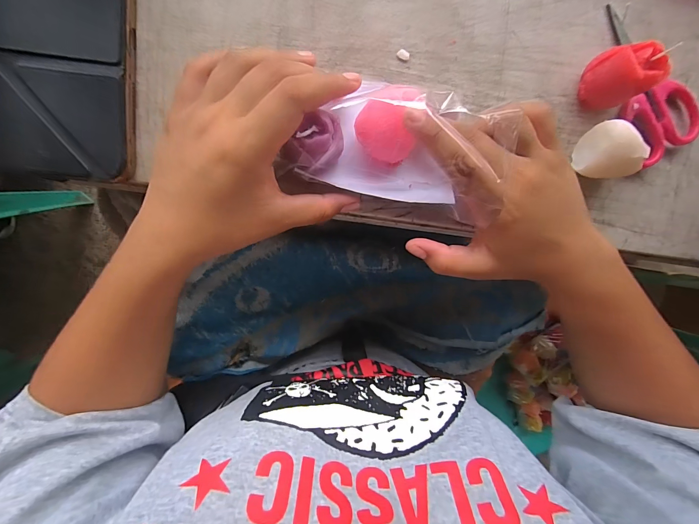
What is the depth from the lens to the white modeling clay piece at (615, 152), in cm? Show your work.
Opposite edges: (572, 151), (650, 151)
Real size parallel to the image plane ≈ 5.4 cm
Apparent size = 650 − 572 = 78 px
Focal length ≈ 330 px
Distance = focal length × real size / apparent size = 330 × 5.4 / 78 = 22.8 cm
